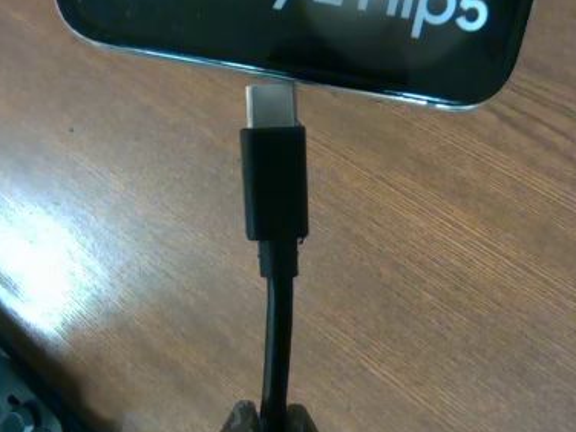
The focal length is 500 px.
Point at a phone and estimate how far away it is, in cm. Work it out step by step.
Pixel: (402, 34)
Edges: (88, 39), (521, 39)
Apparent size = 521 - 88 = 433 px
Real size ≈ 6.6 cm
Distance from the camera = focal length * real size / apparent size = 500 * 6.6 / 433 = 7.6 cm
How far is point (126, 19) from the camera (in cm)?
7.6
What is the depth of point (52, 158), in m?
0.410
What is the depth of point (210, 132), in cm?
37.1
